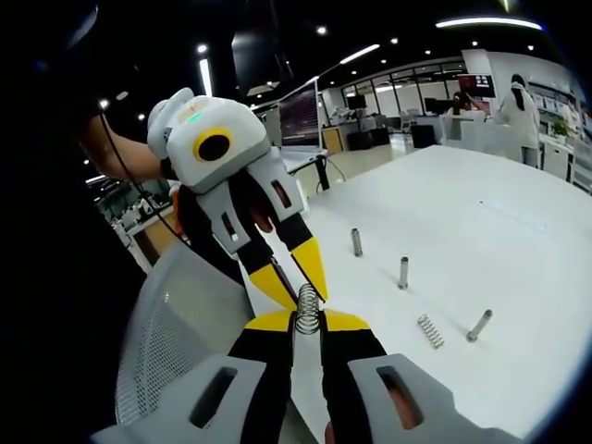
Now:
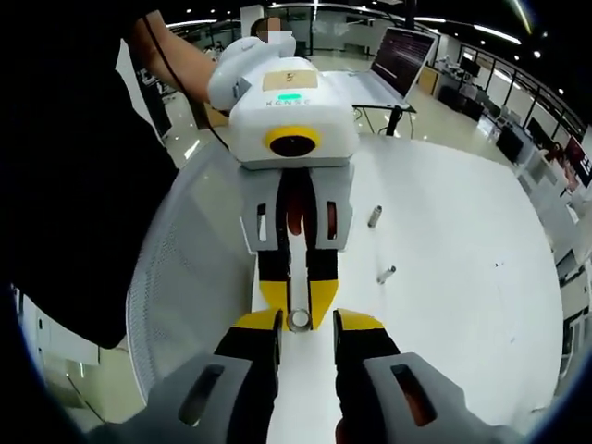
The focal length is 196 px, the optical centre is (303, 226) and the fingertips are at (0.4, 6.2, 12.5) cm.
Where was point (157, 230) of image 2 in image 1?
[137, 332]
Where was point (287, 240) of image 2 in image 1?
[260, 236]
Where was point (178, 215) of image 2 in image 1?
[158, 317]
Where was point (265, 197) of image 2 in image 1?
[223, 207]
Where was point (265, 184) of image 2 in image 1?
[219, 197]
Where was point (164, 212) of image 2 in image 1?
[140, 313]
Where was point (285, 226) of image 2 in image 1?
[253, 225]
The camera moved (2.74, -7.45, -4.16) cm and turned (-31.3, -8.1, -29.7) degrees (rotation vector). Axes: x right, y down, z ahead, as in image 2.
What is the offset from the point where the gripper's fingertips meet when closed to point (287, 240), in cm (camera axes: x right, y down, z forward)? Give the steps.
Match in image 1: (260, 236)
Lens distortion: small
With the camera's turn undone = (260, 236) rotated by (31.3, 8.1, 29.7) degrees = (315, 106)
Parallax in y = 106 − 240 = -134 px
Pixels from centre = 106 − 226 = -120 px
Depth = (focal length × move down − pixels from centre × move ahead) ÷ parallax = (196 × (-7.45) − (-120) × (-4.16)) ÷ (-134) = (-1460.2 − 499.2) ÷ (-134) = -1959.4 ÷ (-134) = 14.6 cm
Right of the camera = (x − centre x) × depth ÷ focal length = (287 − 303) × 14.6 ÷ 196 = -1.2 cm
Down from the camera = (y − centre y) × depth ÷ focal length = (240 − 226) × 14.6 ÷ 196 = 1.0 cm
From the fingertips = (right, down, depth) − fingertips = (-1.2, 1.0, 14.6) − (0.4, 6.2, 12.5) = (-1.6, -5.2, 2.1) cm
If I closed now, would that point be between the fingertips? no
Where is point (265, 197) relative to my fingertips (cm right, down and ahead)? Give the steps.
Match in image 1: (223, 207)
Lens distortion: small
With the camera's turn undone = (223, 207) rotated by (31.3, 8.1, 29.7) degrees = (291, 44)
Parallax in y = 44 − 197 = -153 px
Pixels from centre = 44 − 226 = -182 px
Depth = (focal length × move down − pixels from centre × move ahead) ÷ parallax = (196 × (-7.45) − (-182) × (-4.16)) ÷ (-153) = (-1460.2 − 757.12) ÷ (-153) = -2217.32 ÷ (-153) = 14.5 cm
Right of the camera = (x − centre x) × depth ÷ focal length = (265 − 303) × 14.5 ÷ 196 = -2.8 cm
Down from the camera = (y − centre y) × depth ÷ focal length = (197 − 226) × 14.5 ÷ 196 = -2.1 cm
From the fingertips = (right, down, depth) − fingertips = (-2.8, -2.1, 14.5) − (0.4, 6.2, 12.5) = (-3.2, -8.3, 2.0) cm
If I closed now, would that point be between the fingertips? no
